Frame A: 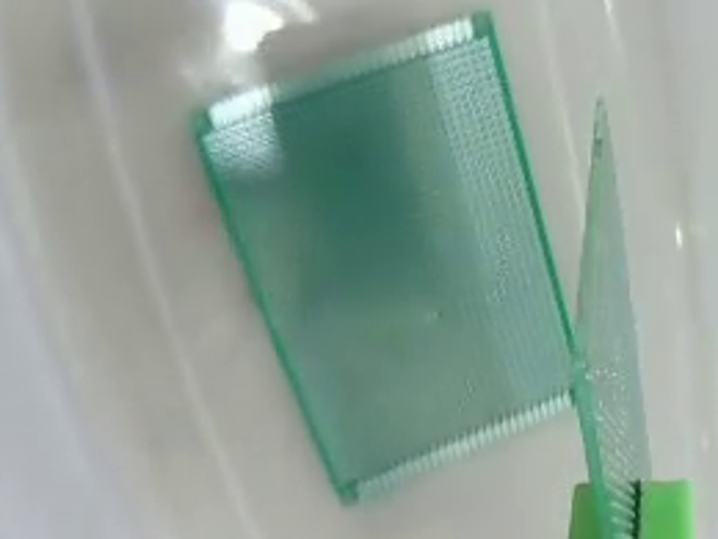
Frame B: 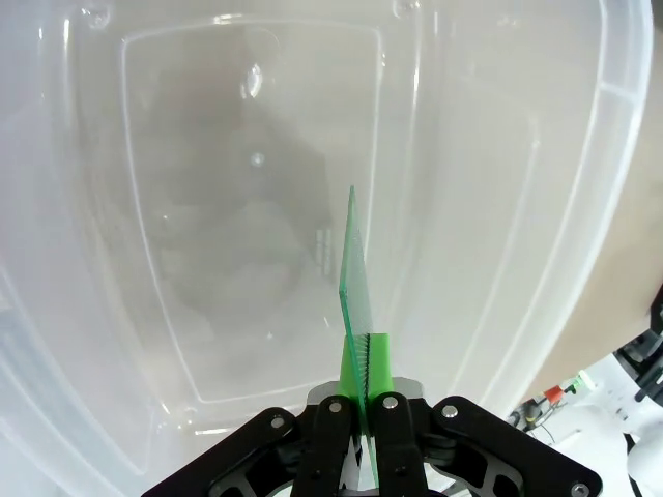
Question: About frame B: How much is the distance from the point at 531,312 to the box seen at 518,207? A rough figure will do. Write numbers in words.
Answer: Five centimetres

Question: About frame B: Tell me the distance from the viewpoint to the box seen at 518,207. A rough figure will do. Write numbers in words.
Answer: Fourteen centimetres

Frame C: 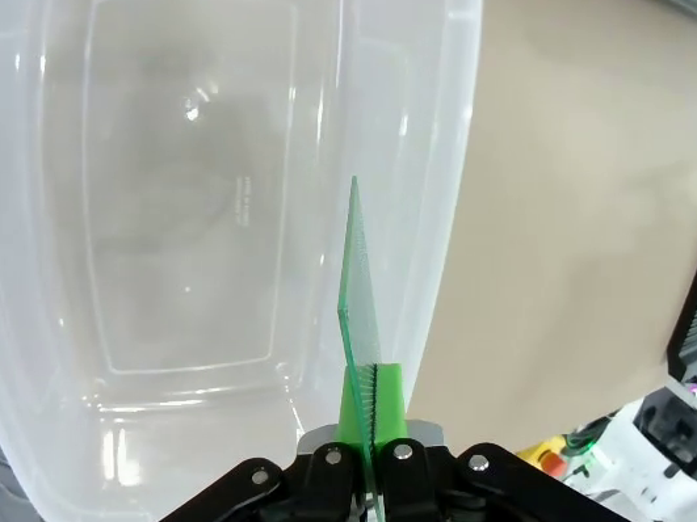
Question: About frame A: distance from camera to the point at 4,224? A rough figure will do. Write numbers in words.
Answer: Twenty-five centimetres

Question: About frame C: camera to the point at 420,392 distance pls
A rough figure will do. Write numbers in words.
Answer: Forty-one centimetres

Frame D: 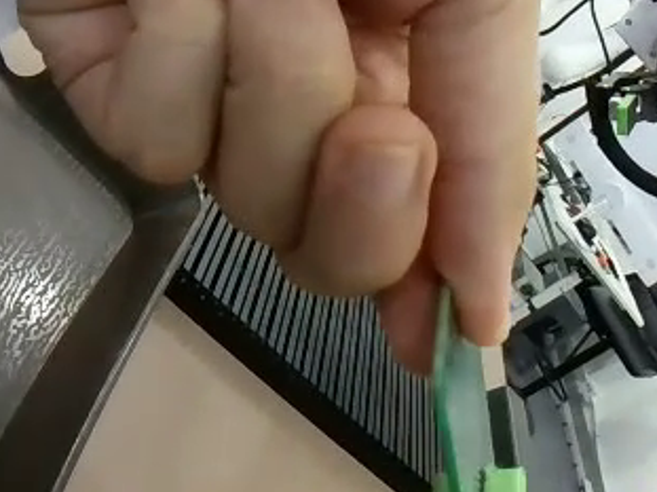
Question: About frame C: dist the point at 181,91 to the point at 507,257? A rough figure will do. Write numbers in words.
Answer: Twenty-eight centimetres

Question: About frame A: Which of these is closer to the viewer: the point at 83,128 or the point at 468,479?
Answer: The point at 83,128

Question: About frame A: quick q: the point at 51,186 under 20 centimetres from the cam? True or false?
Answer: False

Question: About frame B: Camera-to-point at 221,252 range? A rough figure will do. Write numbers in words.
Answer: Nineteen centimetres

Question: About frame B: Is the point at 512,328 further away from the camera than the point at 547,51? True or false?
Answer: True

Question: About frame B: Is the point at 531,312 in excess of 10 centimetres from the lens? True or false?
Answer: True

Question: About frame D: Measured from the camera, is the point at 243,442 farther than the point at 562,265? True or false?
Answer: False

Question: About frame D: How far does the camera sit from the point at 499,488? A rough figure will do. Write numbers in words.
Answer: Thirteen centimetres

